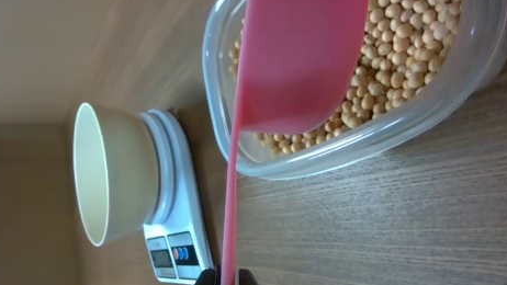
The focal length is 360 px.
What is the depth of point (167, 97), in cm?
46.6
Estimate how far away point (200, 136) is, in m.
0.40
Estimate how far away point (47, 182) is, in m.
1.12
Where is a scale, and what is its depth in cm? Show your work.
Location: (173, 227)
Edges: (150, 111), (185, 284)
Apparent span = √((185 - 150)² + (284 - 111)²) = 177 px
Real span ≈ 21.0 cm
Distance = focal length · real span / apparent span = 360 · 21.0 / 177 = 42.7 cm
